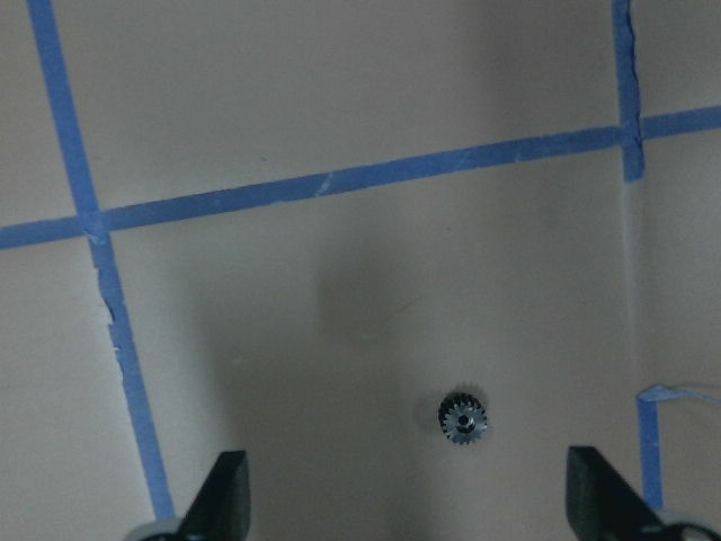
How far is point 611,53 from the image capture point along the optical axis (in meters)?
0.23

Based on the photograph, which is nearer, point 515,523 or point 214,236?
point 214,236

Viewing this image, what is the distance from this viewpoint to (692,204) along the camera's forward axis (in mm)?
239

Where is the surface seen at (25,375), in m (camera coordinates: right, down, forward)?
(-0.157, 0.048, 0.241)

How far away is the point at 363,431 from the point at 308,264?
0.280 ft

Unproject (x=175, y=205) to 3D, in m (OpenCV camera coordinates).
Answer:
(-0.083, -0.030, 0.231)

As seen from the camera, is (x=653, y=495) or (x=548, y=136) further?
(x=653, y=495)

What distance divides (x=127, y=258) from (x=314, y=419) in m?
0.11

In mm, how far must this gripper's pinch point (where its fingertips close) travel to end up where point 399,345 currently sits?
88

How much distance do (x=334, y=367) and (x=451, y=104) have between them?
13.1cm

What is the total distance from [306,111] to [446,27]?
0.07m

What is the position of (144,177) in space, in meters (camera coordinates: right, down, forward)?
(-0.096, -0.042, 0.229)

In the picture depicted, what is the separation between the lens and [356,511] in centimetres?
25.9

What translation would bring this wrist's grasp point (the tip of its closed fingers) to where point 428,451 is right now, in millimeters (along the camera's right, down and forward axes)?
(19, 30, 95)

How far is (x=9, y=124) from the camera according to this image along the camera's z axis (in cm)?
22.3

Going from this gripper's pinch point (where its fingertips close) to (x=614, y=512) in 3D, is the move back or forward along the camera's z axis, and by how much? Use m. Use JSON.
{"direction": "back", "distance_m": 0.044}

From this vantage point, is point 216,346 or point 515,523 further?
point 515,523

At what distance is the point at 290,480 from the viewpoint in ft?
0.84

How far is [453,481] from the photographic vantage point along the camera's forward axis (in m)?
0.26

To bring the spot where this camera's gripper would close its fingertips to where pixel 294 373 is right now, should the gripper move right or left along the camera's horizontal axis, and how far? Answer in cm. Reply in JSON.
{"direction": "left", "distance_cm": 4.5}

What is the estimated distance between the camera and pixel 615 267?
24.3 cm

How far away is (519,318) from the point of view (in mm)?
245

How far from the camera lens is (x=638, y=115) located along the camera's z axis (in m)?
0.23

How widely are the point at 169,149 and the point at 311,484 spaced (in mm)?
170

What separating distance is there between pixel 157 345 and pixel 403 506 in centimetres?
14.3
